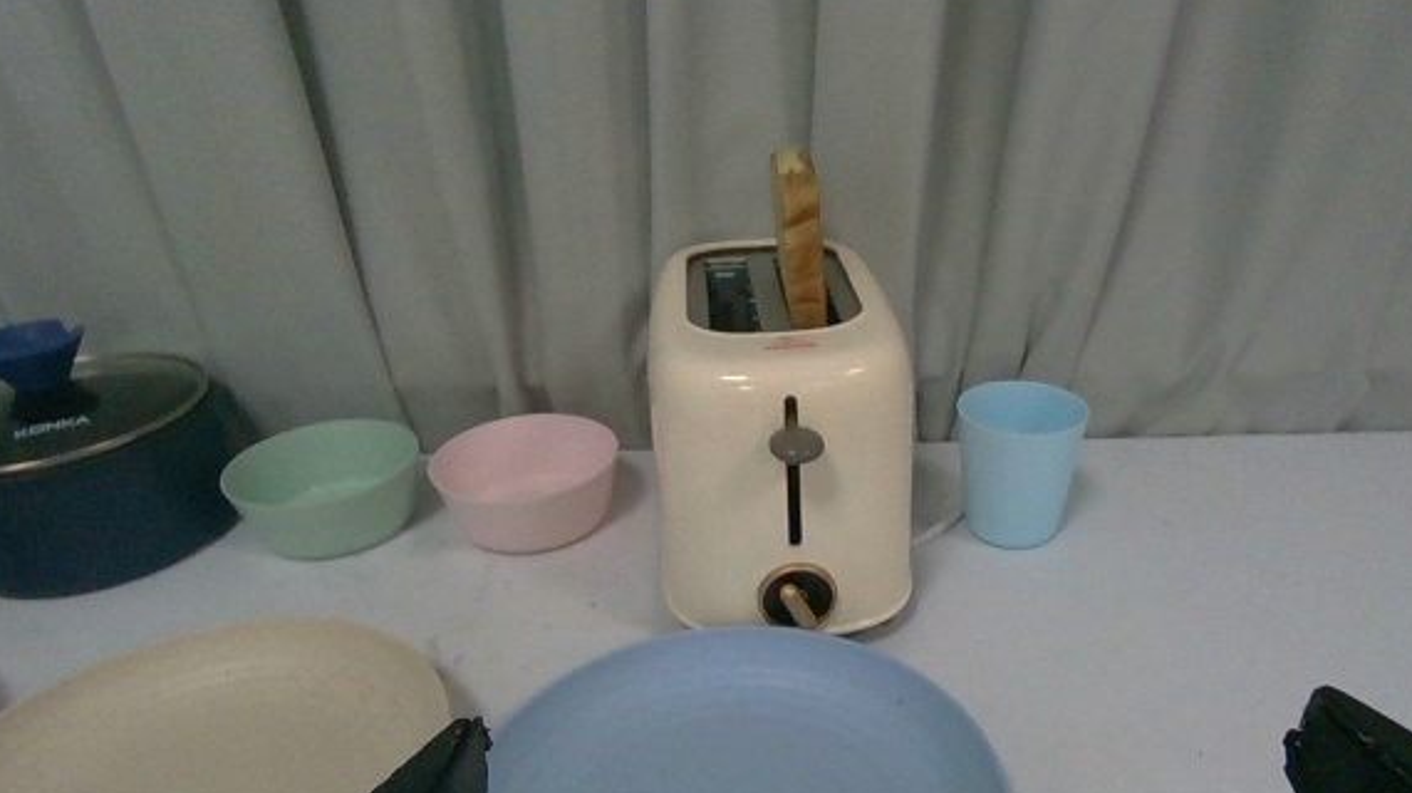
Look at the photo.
Q1. Tell me the move, in the camera's own directions (left/right, up/down, forward/back), that brings the green bowl located at <350, 504> to where the pink bowl located at <514, 459> is.
[A] 7.7 cm right, 3.0 cm down and 8.3 cm forward
[B] 7.7 cm right, 3.0 cm up and 8.3 cm forward
[C] 7.7 cm left, 3.0 cm down and 8.3 cm forward
[D] 7.7 cm left, 3.0 cm up and 8.3 cm forward
A1. B

Q2. Would a person carrying the blue cup over to the green bowl located at <350, 504> have to move it toward the right or the left side of the photo?
[A] right
[B] left
A2. B

Q3. Would a finger opening of 10 cm be too small for the blue cup?
[A] Yes
[B] No
A3. B

